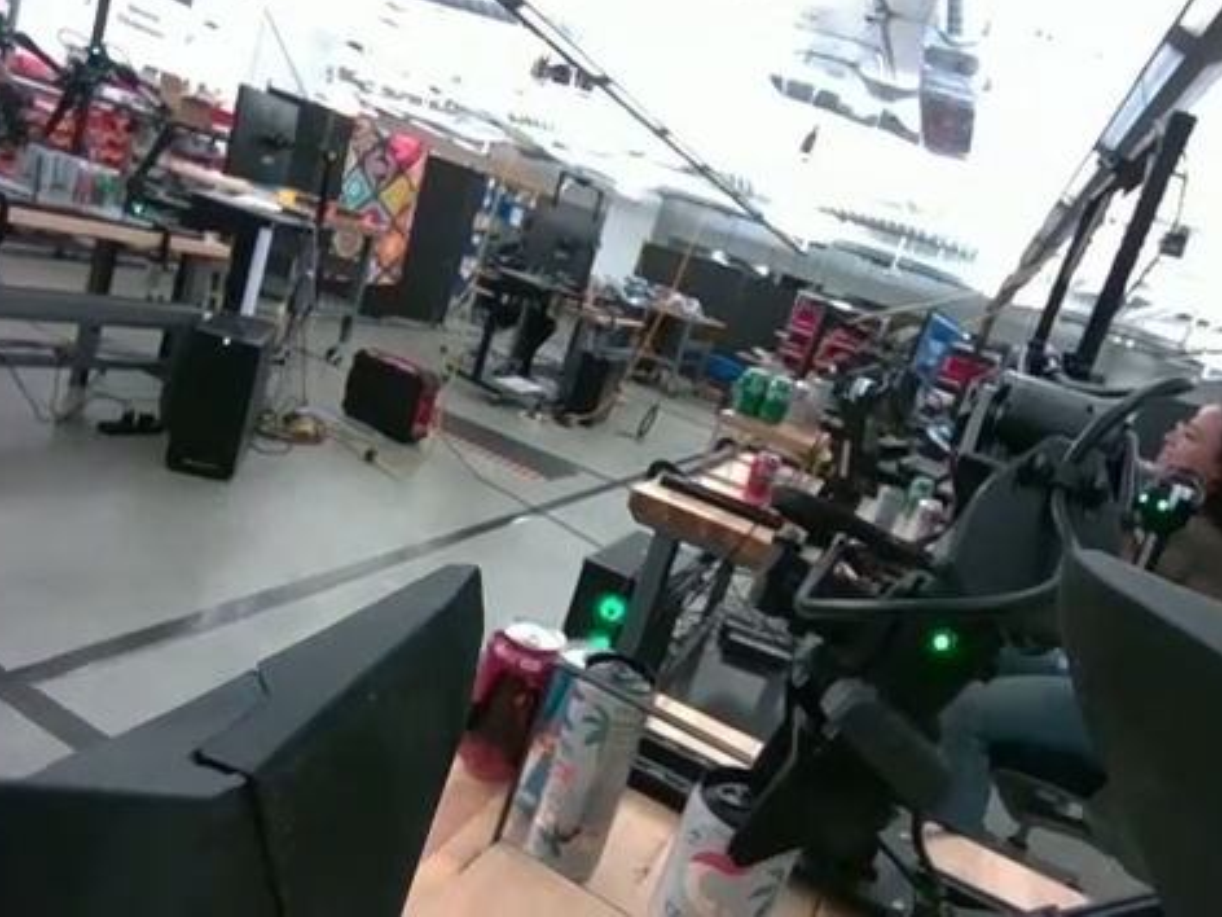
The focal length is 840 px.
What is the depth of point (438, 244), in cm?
558.1
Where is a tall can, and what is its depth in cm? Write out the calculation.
Pixel: (601, 726)
Opposite edges: (554, 755), (628, 778)
Apparent size = √((628 - 554)² + (778 - 755)²) = 77 px
Real size ≈ 5.6 cm
Depth = focal length × real size / apparent size = 840 × 5.6 / 77 = 61.1 cm
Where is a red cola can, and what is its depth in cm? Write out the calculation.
Pixel: (521, 654)
Opposite edges: (480, 779), (532, 622)
Apparent size = √((532 - 480)² + (779 - 622)²) = 165 px
Real size ≈ 13.6 cm
Depth = focal length × real size / apparent size = 840 × 13.6 / 165 = 69.2 cm
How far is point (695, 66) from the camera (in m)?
5.276
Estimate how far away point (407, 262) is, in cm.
558.5
